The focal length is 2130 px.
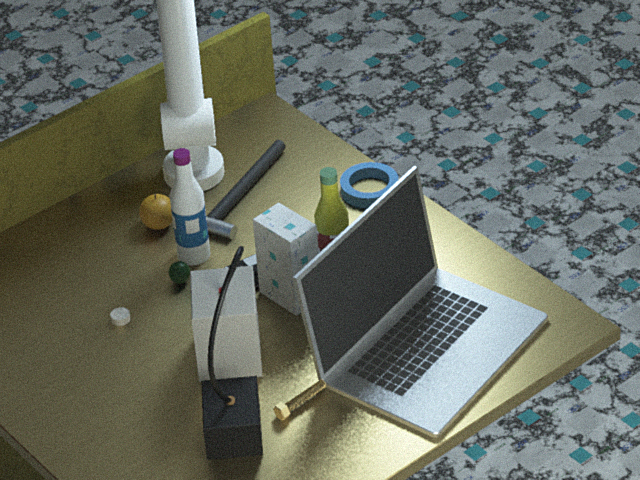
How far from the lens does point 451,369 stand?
3.576 meters

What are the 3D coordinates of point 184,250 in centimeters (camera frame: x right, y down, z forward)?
(-24.3, 1.9, 382.4)

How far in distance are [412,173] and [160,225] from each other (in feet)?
1.700

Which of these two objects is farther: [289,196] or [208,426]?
[289,196]

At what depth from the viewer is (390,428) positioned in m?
3.494

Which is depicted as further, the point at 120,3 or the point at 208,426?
the point at 120,3

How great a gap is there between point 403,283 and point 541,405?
3.234ft

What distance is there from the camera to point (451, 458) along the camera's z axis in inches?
176.43

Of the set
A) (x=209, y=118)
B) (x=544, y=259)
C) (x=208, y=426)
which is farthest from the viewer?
(x=544, y=259)

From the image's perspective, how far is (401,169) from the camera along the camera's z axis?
525.5 cm

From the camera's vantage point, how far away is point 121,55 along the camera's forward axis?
5.707m

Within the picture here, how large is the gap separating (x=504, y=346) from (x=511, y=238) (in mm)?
1432

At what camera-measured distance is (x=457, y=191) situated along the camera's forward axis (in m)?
5.175

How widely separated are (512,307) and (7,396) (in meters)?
0.877

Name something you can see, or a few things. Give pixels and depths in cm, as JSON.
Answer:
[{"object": "cap", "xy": [120, 316], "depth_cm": 372.6}]

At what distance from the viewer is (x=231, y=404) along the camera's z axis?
3.453 metres

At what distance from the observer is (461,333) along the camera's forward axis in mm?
3642

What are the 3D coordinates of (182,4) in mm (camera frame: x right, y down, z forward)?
(-248, -424, 3844)
